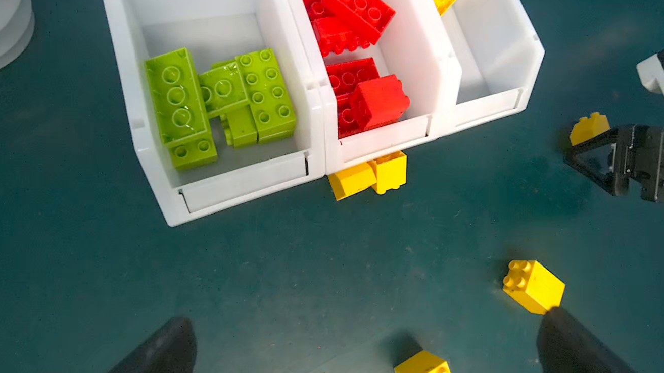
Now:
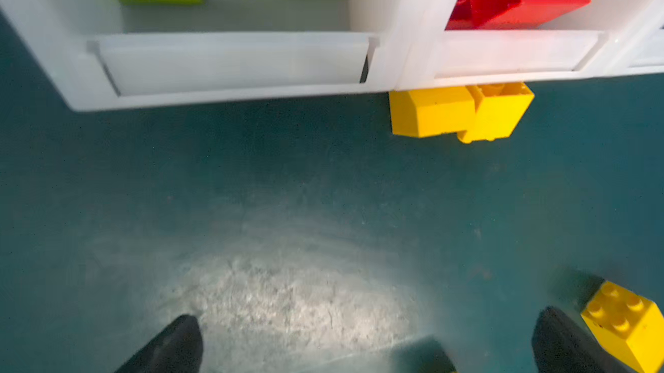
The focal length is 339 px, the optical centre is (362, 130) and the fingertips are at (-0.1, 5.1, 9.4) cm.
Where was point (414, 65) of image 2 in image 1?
[330, 159]
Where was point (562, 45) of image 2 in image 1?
[409, 127]
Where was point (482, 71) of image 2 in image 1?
[370, 152]
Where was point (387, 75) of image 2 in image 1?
[319, 168]
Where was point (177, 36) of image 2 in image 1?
[215, 177]
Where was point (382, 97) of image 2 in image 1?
[324, 179]
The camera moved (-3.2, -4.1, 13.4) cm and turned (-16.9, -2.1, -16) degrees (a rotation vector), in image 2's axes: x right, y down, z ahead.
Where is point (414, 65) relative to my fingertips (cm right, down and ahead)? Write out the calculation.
Same point in image 1: (330, 159)
Lens distortion: small
Corrected for the turn = (330, 159) rotated by (16.9, 2.1, 16) degrees = (349, 51)
Disparity in x = 349 - 414 = -65 px
Pixels from centre = 349 - 362 = -13 px
Depth = (focal length · move right - pixels from centre · move ahead) / disparity = (339 · (-3.2) - (-13) · 13.4) / (-65) = (-1084.8 - (-174.2)) / (-65) = -910.6 / (-65) = 14.0 cm
Right of the camera ≈ 2.1 cm
Down from the camera ≈ -2.5 cm
Offset = (right, down, depth) - fingertips = (2.1, -2.5, 14.0) - (-0.1, 5.1, 9.4) = (2.2, -7.6, 4.6) cm
If I closed now, would that point be between the fingertips? no
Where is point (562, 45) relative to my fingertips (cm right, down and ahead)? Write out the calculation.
Same point in image 1: (409, 127)
Lens distortion: small
Corrected for the turn = (409, 127) rotated by (16.9, 2.1, 16) degrees = (437, 41)
Disparity in x = 437 - 562 = -125 px
Pixels from centre = 437 - 362 = 75 px
Depth = (focal length · move right - pixels from centre · move ahead) / disparity = (339 · (-3.2) - 75 · 13.4) / (-125) = (-1084.8 - 1005) / (-125) = -2089.8 / (-125) = 16.7 cm
Right of the camera ≈ 9.9 cm
Down from the camera ≈ -3.9 cm
Offset = (right, down, depth) - fingertips = (9.9, -3.9, 16.7) - (-0.1, 5.1, 9.4) = (10.0, -9.0, 7.3) cm
If I closed now, would that point be between the fingertips? no
